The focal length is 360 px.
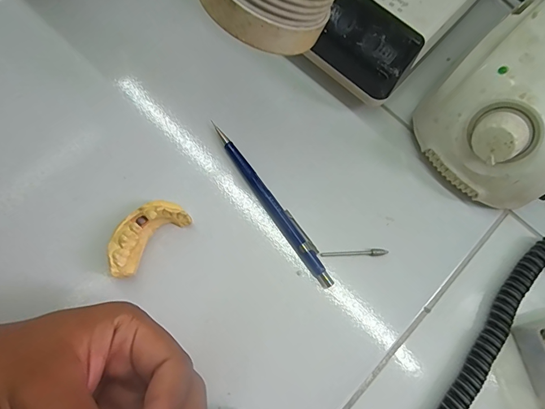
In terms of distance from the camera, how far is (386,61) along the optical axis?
22.9cm

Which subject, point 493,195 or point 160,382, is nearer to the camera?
point 160,382

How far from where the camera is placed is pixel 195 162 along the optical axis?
263mm

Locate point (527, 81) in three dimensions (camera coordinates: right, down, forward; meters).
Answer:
(0.146, -0.070, 0.209)

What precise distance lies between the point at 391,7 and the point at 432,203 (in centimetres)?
13.4

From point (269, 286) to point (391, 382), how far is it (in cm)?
9.7

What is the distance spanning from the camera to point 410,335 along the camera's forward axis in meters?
0.238

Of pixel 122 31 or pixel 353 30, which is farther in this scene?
pixel 122 31

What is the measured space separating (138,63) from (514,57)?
1.107 ft

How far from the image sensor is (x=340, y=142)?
0.933 ft

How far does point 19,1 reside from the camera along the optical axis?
0.304 meters

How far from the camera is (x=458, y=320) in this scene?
0.785ft

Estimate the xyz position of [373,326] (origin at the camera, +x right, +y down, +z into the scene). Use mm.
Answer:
(66, 80, 239)

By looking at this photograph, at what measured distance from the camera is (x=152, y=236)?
246mm

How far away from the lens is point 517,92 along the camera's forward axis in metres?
0.210

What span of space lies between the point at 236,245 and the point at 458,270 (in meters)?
0.154

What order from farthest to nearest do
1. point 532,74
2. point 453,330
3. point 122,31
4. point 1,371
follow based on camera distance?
point 122,31
point 453,330
point 532,74
point 1,371

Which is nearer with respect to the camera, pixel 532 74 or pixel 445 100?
pixel 532 74

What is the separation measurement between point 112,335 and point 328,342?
0.429 feet

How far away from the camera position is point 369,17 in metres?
0.227

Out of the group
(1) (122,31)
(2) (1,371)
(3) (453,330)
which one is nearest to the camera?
(2) (1,371)

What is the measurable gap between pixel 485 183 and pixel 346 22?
13.9 cm

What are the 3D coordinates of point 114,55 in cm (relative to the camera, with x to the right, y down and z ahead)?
(-16.2, -15.3, 37.2)
